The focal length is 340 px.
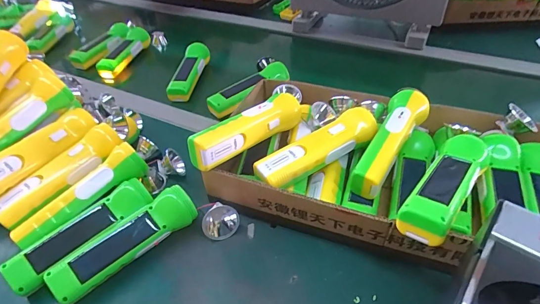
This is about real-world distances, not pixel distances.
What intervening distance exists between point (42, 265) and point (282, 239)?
265mm

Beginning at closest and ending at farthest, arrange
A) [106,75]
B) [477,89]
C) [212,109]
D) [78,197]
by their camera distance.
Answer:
[78,197], [212,109], [106,75], [477,89]

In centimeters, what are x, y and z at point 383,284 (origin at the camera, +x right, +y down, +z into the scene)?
(12.0, 13.9, 35.3)

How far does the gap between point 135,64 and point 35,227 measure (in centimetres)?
53.1

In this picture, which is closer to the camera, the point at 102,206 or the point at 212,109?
the point at 102,206

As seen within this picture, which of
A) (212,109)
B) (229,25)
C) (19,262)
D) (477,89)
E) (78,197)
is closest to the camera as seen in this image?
(19,262)

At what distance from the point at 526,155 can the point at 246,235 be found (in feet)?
1.17

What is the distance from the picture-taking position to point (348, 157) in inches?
17.43

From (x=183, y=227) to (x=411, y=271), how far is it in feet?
0.86

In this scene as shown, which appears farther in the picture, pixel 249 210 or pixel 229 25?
pixel 229 25

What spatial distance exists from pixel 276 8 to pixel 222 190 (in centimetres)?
75.7

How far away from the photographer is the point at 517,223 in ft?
0.78

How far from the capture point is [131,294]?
368 mm

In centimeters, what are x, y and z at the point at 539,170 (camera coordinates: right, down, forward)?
(31.8, 2.1, 39.6)

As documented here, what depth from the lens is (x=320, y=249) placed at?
0.39m

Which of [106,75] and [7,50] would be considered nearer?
[7,50]

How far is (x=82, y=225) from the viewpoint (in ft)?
1.31

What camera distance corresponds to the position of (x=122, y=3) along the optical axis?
1210 mm

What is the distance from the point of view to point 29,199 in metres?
0.40

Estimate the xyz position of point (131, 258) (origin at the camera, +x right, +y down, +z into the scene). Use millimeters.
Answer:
(-155, 119, 376)

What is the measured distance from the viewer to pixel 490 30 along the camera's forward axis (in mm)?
797

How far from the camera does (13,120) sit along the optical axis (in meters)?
0.45

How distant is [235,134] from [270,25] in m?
0.68
